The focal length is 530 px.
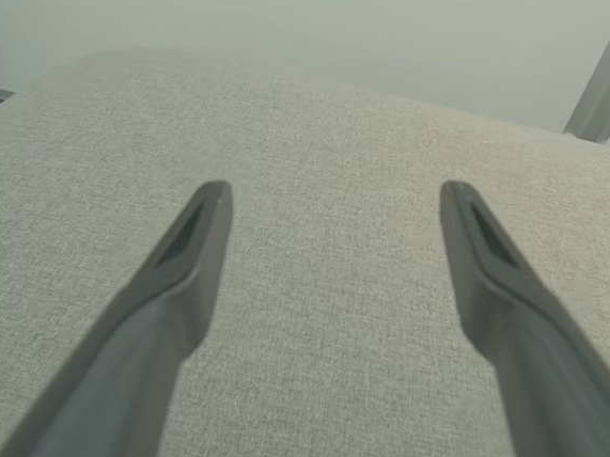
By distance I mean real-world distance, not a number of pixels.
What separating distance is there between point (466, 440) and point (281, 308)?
0.104 m

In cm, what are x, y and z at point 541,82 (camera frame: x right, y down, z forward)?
(35.1, -21.6, 74.1)

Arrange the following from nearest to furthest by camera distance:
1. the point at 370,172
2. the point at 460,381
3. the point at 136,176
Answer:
the point at 460,381 → the point at 136,176 → the point at 370,172

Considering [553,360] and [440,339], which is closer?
[553,360]

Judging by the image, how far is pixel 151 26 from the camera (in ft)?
2.566

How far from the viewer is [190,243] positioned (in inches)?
3.49

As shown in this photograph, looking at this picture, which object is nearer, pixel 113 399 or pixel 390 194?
pixel 113 399

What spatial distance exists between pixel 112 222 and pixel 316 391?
148 millimetres

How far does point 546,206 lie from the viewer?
36.8 centimetres

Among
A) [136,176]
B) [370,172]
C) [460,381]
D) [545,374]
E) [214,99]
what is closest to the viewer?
[545,374]

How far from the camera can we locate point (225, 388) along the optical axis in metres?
0.238

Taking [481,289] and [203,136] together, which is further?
[203,136]

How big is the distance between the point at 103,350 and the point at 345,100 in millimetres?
412

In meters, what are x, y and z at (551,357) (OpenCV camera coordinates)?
(0.032, 0.017, 0.069)

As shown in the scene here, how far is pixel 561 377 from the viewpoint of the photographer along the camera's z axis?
0.067 meters

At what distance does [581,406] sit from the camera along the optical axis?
6.3 cm

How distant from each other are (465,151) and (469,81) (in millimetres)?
394

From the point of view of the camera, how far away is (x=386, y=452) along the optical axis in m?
0.229

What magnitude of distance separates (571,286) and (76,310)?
273 mm

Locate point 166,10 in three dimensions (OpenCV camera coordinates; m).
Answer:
(-0.210, -0.332, 0.761)

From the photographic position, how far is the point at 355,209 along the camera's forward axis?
0.333 meters

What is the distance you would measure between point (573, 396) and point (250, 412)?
186 millimetres

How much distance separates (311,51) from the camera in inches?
30.17
